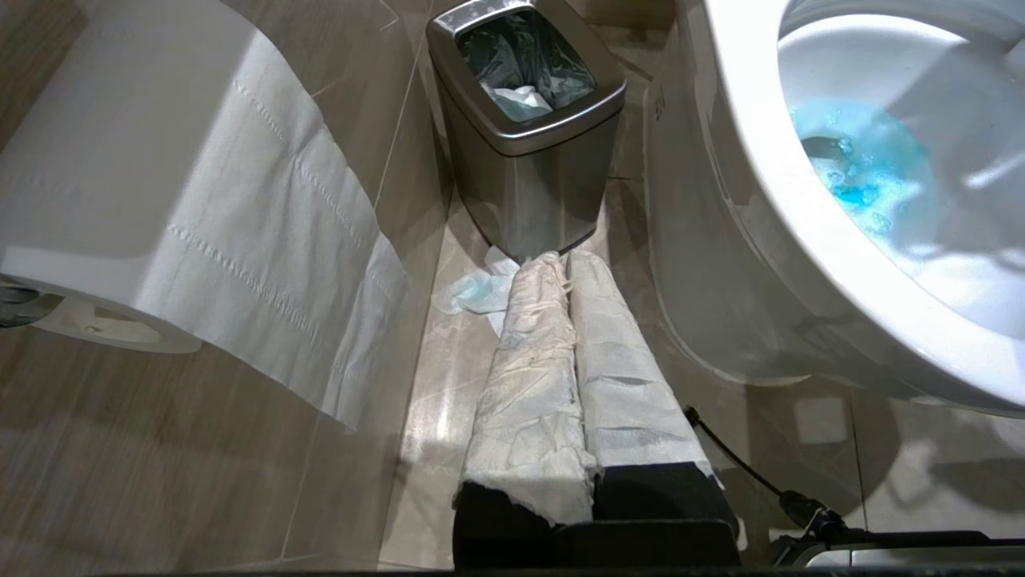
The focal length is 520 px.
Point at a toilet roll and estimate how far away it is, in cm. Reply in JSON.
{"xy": [186, 211], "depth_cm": 15.3}
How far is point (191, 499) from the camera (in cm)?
30.0
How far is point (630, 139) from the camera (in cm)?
93.9
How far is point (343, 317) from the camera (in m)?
0.255
